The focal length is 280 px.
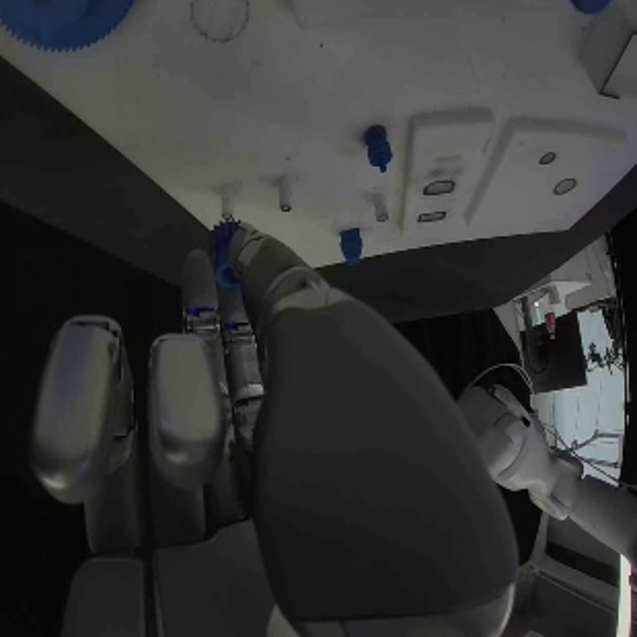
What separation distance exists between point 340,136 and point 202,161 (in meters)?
0.082

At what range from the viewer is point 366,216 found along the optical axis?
9.21 inches

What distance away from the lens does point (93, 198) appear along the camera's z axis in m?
0.147

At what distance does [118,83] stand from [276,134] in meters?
0.085

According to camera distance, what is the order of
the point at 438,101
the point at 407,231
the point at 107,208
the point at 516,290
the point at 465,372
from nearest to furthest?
the point at 438,101 < the point at 107,208 < the point at 407,231 < the point at 516,290 < the point at 465,372

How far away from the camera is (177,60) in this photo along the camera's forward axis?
9.1 cm

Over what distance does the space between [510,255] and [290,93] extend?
35.2cm

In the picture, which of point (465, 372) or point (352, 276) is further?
point (465, 372)

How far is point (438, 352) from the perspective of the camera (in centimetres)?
125.4

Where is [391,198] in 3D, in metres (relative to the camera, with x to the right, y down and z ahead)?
(0.058, -0.077, 0.211)

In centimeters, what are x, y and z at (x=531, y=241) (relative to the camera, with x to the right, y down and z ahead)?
(27.2, -8.3, 29.4)

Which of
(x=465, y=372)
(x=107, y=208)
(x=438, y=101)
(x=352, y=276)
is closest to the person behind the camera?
(x=438, y=101)

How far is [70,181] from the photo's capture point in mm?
127

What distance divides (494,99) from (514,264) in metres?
0.313

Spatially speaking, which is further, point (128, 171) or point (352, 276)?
point (352, 276)

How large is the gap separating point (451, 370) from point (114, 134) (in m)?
1.401

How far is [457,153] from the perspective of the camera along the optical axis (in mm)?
157

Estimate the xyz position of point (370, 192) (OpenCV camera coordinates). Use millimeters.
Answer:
(40, -77, 202)

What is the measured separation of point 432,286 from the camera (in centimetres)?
43.7

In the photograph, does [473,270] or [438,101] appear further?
[473,270]

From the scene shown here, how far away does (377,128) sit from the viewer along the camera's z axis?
146 mm

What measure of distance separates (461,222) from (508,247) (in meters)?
0.128

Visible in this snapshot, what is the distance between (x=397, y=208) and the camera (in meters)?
0.224
